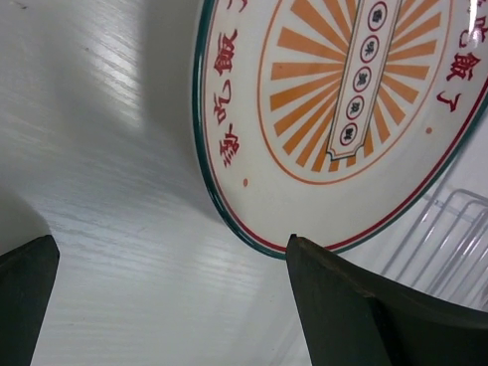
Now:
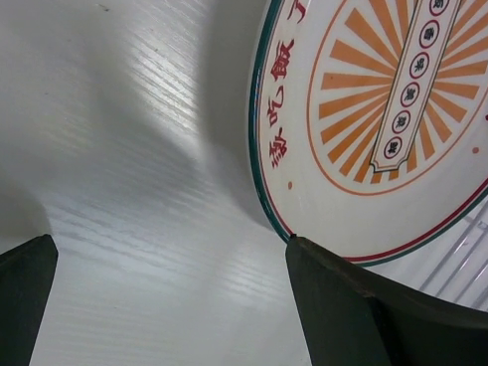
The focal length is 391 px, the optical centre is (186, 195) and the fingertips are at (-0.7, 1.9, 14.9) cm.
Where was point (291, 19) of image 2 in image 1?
[232, 8]
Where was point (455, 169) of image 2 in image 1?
[411, 150]
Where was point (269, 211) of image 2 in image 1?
[223, 210]
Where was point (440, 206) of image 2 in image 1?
[399, 189]
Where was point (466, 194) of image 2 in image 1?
[423, 174]
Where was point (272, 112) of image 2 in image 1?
[219, 109]
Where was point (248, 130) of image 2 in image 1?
[195, 131]
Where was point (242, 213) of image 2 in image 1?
[199, 214]
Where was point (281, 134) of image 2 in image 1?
[232, 131]
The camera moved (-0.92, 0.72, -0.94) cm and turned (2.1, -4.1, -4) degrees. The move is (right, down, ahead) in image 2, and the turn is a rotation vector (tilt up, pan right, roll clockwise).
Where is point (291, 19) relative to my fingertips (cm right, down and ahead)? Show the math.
Same point in image 1: (232, 8)
Lens distortion: small
Without the rotation = (232, 8) rotated by (-2.1, 4.1, 4) degrees = (272, 28)
Shift in x = 272 - 291 = -19 px
Pixels from centre = 272 - 186 = 86 px
Depth = (focal length * move right - pixels from centre * move ahead) / shift = (391 * (-0.92) - 86 * (-0.94)) / (-19) = (-359.72 - (-80.84)) / (-19) = -278.88 / (-19) = 14.7 cm
Right of the camera = (x - centre x) * depth / focal length = (291 - 186) * 14.7 / 391 = 3.9 cm
Down from the camera = (y - centre y) * depth / focal length = (19 - 195) * 14.7 / 391 = -6.6 cm
Offset = (right, down, depth) - fingertips = (3.9, -6.6, 14.7) - (-0.7, 1.9, 14.9) = (4.6, -8.5, -0.2) cm
Between the fingers? no
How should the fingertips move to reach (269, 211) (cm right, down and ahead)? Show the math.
Same point in image 1: (223, 210)
Lens distortion: small
Without the rotation = (223, 210) rotated by (-2.1, 4.1, 4) degrees = (250, 228)
Shift in x = 250 - 269 = -19 px
Pixels from centre = 250 - 186 = 64 px
Depth = (focal length * move right - pixels from centre * move ahead) / shift = (391 * (-0.92) - 64 * (-0.94)) / (-19) = (-359.72 - (-60.16)) / (-19) = -299.56 / (-19) = 15.8 cm
Right of the camera = (x - centre x) * depth / focal length = (269 - 186) * 15.8 / 391 = 3.4 cm
Down from the camera = (y - centre y) * depth / focal length = (211 - 195) * 15.8 / 391 = 0.6 cm
Offset = (right, down, depth) - fingertips = (3.4, 0.6, 15.8) - (-0.7, 1.9, 14.9) = (4.1, -1.3, 0.9) cm
Between the fingers? maybe
